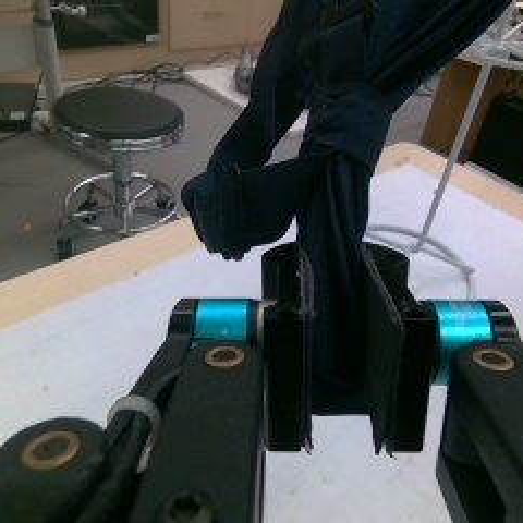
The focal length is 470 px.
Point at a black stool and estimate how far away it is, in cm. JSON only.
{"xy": [120, 120], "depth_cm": 113.6}
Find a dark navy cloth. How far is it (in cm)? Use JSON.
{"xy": [351, 55], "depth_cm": 8.8}
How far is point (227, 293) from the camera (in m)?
0.385
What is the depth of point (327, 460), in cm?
28.1
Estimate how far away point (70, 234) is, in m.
1.408
